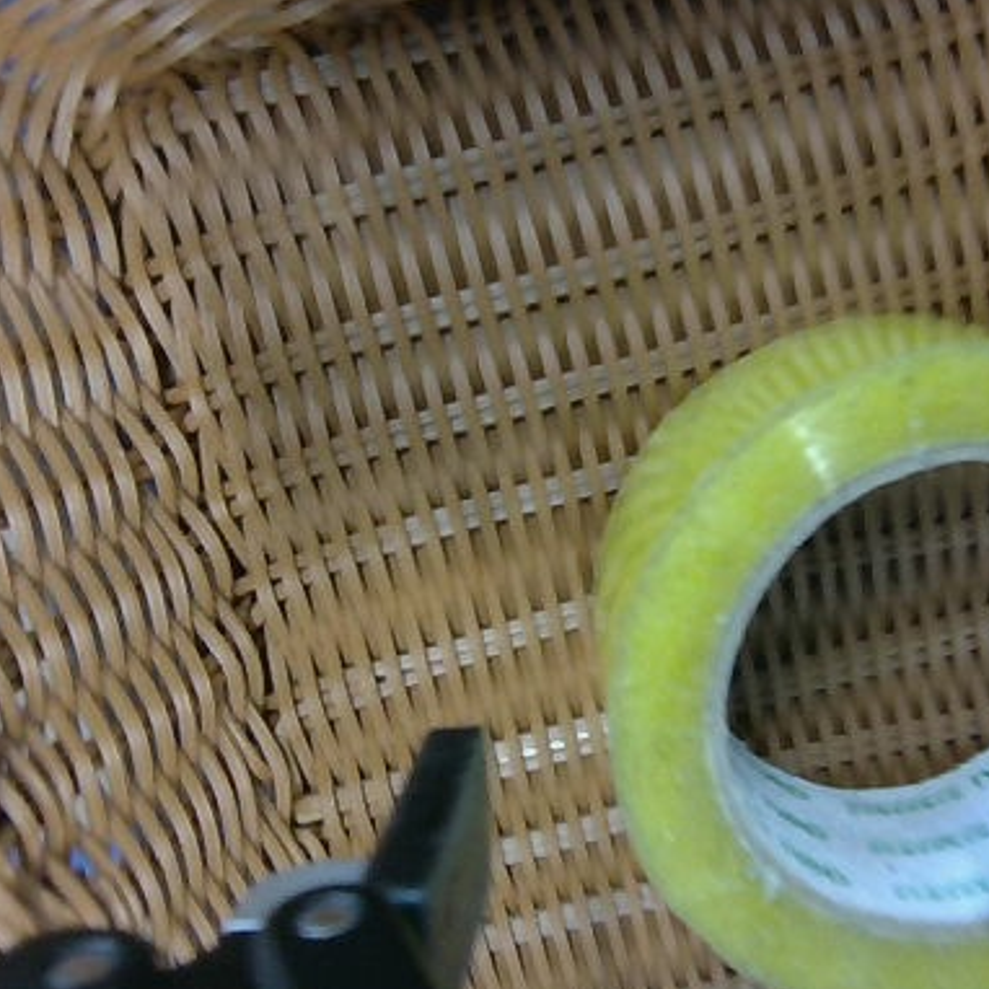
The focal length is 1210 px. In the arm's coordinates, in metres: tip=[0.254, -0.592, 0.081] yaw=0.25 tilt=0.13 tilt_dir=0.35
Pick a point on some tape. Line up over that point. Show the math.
Tape: pixel (876, 897)
Going straight down, the gripper lands at: (733, 719)
Error right in the image ~ 0.026 m
Error up in the image ~ -0.037 m
Image right, in the arm's axes = (cos(yaw), sin(yaw)) = (cos(0.25), sin(0.25)) = (0.969, 0.247)
Image up, in the arm's axes = (-sin(yaw), cos(yaw)) = (-0.247, 0.969)
Move = error right * image right + error up * image up = 0.026 * (0.969, 0.247) + (-0.037) * (-0.247, 0.969) = (0.034, -0.029) m
Goal = tip + move = (0.254, -0.592) + (0.034, -0.029) = (0.288, -0.621) m
Distance to move = sqrt(0.034**2 + (-0.029)**2) = 0.045 m
Lined up before the move (within 0.02 m)? 0.045 >= 0.02, so no
